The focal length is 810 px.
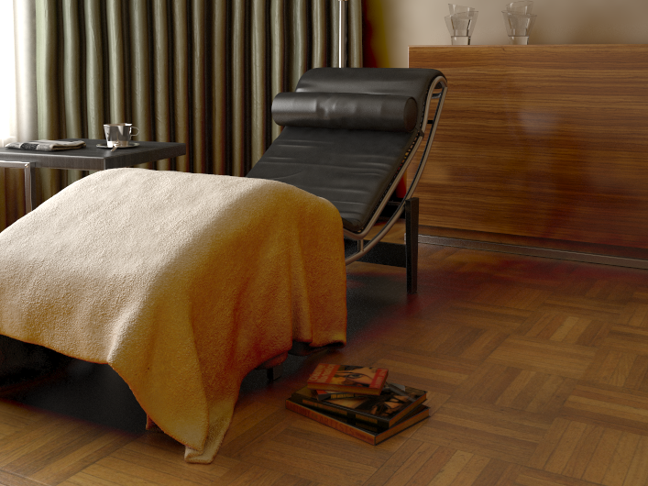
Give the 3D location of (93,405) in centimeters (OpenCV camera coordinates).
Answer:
(-55, 38, 202)

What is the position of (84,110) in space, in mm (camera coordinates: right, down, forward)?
(-1097, -607, 3695)

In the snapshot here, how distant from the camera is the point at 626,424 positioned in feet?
6.24

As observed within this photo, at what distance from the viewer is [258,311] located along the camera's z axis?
6.71 ft

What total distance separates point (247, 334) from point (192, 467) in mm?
396

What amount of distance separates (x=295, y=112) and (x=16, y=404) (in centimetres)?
146

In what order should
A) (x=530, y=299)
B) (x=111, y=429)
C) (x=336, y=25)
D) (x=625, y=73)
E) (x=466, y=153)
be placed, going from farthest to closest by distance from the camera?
(x=336, y=25), (x=466, y=153), (x=625, y=73), (x=530, y=299), (x=111, y=429)

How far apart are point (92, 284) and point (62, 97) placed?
83.2 inches

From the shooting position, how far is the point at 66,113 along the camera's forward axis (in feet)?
12.0

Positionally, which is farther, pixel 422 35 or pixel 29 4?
pixel 422 35

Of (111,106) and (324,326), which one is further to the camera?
(111,106)

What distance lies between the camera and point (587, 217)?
3.31 metres

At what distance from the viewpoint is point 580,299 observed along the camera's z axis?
285 cm

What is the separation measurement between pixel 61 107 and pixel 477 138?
1882mm

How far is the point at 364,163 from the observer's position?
2.83 m

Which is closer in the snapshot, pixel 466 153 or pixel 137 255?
pixel 137 255

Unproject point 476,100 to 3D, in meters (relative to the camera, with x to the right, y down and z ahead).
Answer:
(0.66, -0.61, 3.45)

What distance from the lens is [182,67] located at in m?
3.71

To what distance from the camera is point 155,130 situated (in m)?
3.75

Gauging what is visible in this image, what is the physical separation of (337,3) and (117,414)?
2.48 m

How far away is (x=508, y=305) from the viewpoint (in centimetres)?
278

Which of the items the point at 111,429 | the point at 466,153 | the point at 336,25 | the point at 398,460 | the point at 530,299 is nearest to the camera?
the point at 398,460

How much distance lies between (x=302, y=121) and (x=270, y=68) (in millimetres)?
974
